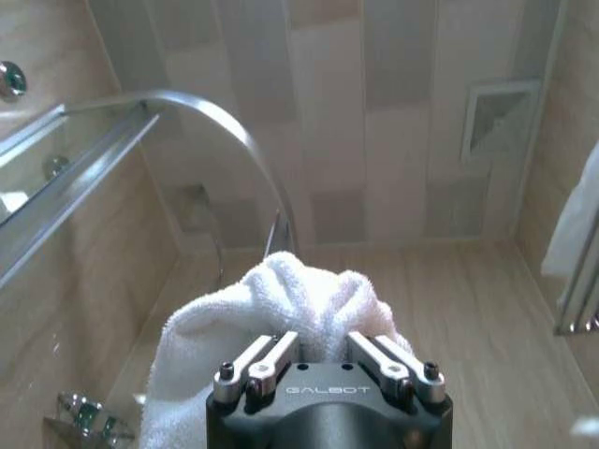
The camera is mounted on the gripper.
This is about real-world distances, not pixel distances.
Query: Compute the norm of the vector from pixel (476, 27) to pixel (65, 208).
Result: 1.53 m
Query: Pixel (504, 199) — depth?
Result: 1.59 m
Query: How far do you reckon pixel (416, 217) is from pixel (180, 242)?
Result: 1.46 m
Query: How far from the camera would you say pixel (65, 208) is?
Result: 0.75 m
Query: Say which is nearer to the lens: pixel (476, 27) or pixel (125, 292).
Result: Pixel (476, 27)
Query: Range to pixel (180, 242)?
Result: 1.97 m
